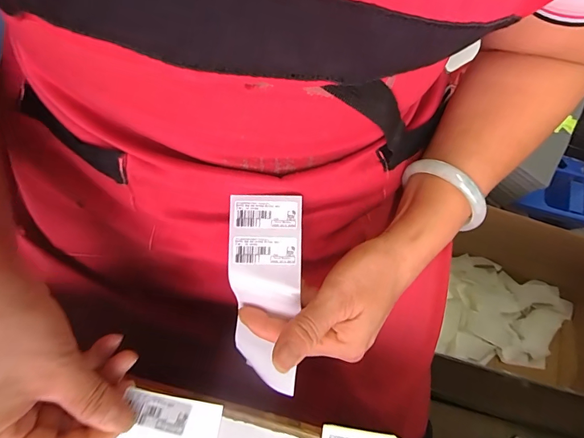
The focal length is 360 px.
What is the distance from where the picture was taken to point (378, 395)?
1.158ft

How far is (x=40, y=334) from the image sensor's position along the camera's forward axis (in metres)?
0.20

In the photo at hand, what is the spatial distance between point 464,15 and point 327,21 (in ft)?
0.23

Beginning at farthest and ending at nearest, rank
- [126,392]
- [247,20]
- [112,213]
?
[112,213] → [126,392] → [247,20]

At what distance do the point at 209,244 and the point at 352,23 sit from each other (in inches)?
7.91

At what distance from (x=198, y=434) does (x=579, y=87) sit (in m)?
0.38

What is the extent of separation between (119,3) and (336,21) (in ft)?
0.31

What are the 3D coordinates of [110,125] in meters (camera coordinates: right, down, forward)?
(-0.119, -0.062, 0.237)

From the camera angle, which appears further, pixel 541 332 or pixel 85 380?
pixel 541 332

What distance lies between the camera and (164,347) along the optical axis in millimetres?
456

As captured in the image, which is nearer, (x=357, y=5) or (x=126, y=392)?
(x=357, y=5)

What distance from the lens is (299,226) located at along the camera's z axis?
260 mm

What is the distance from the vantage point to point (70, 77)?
0.726 feet

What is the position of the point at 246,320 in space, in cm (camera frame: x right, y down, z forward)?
(-3.4, 7.5, 27.1)

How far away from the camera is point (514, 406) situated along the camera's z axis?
3.021ft

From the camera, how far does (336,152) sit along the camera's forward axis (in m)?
0.26

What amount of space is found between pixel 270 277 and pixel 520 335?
3.283ft

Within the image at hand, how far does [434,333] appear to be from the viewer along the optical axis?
36.7 centimetres

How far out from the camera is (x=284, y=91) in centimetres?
20.9

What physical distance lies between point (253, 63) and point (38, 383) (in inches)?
8.10

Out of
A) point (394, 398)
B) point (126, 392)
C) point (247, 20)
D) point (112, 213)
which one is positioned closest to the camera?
point (247, 20)

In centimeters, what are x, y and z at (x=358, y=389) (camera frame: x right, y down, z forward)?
(6.6, 16.9, 36.2)

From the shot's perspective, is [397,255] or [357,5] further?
[397,255]
